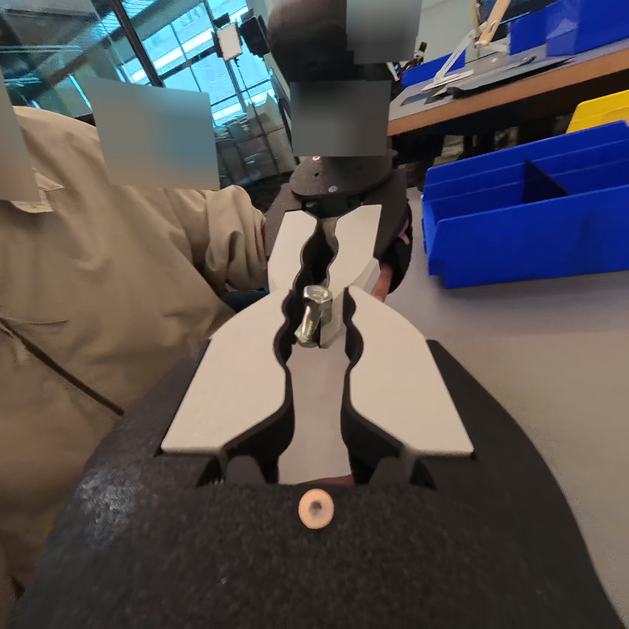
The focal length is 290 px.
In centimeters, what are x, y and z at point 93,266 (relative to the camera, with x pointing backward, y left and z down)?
(-34.8, 26.4, -5.7)

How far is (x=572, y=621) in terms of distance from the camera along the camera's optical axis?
0.038 m

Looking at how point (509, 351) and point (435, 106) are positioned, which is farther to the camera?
point (435, 106)

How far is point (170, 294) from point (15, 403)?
0.633ft

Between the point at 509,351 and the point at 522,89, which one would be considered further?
the point at 522,89

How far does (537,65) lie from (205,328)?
31.38 inches

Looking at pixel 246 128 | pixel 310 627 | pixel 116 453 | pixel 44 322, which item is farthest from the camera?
pixel 246 128

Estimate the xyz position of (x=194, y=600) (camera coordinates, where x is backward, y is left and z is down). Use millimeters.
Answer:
(-40, 17, 40)

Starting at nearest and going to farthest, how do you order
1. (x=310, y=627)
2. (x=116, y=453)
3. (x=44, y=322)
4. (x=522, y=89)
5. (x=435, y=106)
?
(x=310, y=627) < (x=116, y=453) < (x=44, y=322) < (x=522, y=89) < (x=435, y=106)

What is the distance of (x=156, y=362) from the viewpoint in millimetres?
398

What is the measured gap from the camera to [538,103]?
1.880ft

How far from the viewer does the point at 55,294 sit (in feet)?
1.058

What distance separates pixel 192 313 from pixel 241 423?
40.8cm

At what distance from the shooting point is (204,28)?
3847 millimetres

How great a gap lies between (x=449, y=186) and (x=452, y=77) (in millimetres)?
886

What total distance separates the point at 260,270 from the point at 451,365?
0.434 m

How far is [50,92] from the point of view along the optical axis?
3.458 metres

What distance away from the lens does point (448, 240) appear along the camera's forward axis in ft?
1.045

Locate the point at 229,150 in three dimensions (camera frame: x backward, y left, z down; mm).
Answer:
(-4301, 1277, -2465)

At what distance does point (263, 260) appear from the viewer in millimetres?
481

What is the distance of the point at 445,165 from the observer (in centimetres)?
44.4

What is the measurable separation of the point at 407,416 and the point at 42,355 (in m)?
0.396

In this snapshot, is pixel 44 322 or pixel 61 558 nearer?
pixel 61 558
